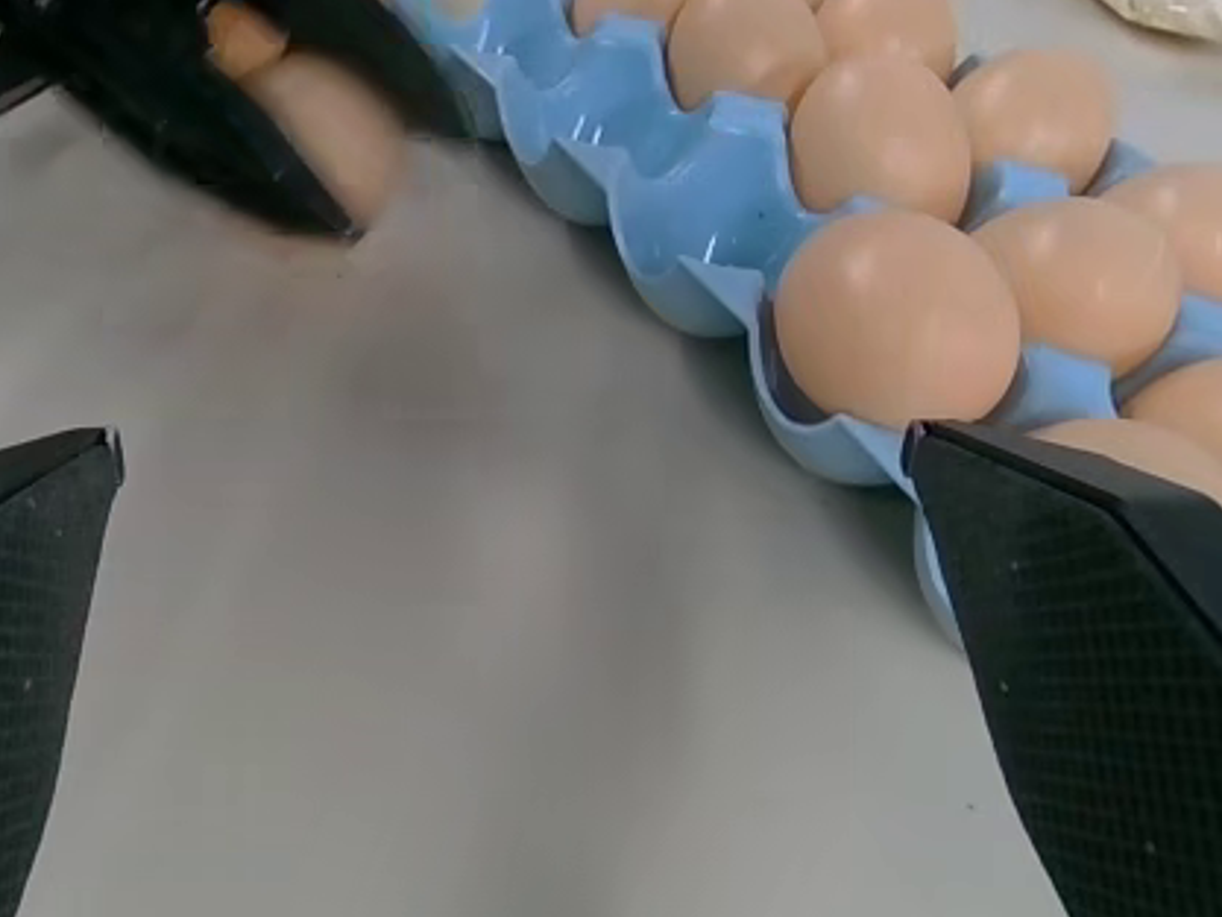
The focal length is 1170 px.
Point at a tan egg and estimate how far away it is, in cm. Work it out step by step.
Position in the image: (1094, 270)
Opposite edges: (1052, 202), (1133, 365)
Apparent span = √((1133 - 1052)² + (365 - 202)²) = 182 px
True span ≈ 3.6 cm
Distance = focal length × true span / apparent span = 1170 × 3.6 / 182 = 23.1 cm
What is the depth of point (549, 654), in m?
0.20
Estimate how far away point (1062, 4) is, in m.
0.45
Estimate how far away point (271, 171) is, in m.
0.25
